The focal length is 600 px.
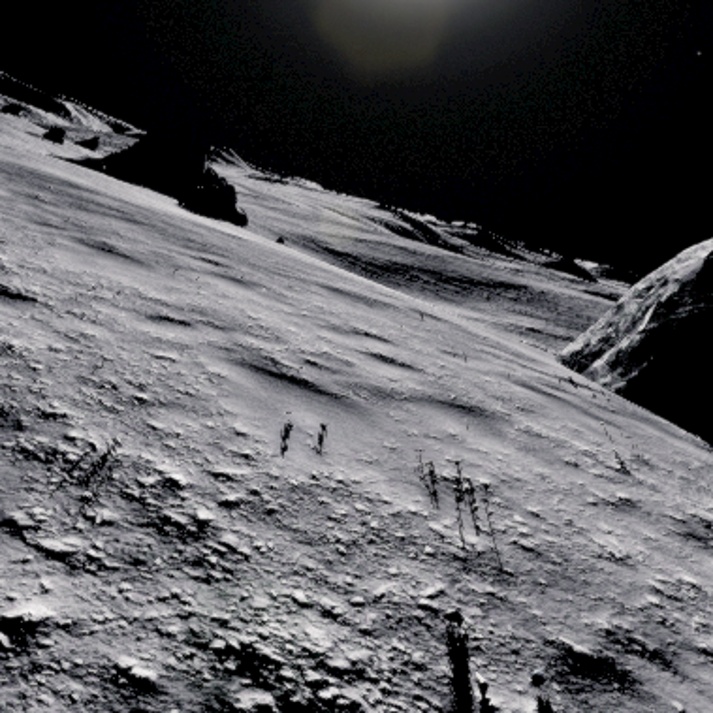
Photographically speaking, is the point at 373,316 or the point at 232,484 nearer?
the point at 232,484

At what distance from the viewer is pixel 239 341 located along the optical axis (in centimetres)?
535

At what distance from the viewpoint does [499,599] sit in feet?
9.17

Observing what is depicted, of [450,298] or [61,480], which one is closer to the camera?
[61,480]

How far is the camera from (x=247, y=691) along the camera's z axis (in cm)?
183

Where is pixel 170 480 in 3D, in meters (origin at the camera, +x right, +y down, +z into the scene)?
(-0.87, 0.57, 2.78)

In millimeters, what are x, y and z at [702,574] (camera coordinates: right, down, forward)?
(2035, 1274, 3798)

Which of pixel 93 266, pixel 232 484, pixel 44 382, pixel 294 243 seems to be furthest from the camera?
pixel 294 243

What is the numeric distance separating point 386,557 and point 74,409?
5.78 ft

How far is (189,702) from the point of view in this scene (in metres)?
1.71

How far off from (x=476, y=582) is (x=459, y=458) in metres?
1.49

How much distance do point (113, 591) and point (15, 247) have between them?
17.8ft

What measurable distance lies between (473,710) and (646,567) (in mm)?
1984

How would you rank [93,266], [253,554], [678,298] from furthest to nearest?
[678,298] → [93,266] → [253,554]

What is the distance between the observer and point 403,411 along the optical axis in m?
4.89

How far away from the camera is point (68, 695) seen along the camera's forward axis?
5.24ft

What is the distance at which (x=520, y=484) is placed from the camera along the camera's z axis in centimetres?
421

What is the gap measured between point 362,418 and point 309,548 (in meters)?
1.82

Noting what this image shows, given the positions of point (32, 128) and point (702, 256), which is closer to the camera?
point (702, 256)

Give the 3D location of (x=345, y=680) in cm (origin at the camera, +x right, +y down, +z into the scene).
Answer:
(-4, 103, 202)

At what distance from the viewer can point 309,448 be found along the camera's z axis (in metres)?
3.62

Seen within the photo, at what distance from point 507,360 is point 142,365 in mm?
6494

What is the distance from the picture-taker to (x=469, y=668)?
7.53ft
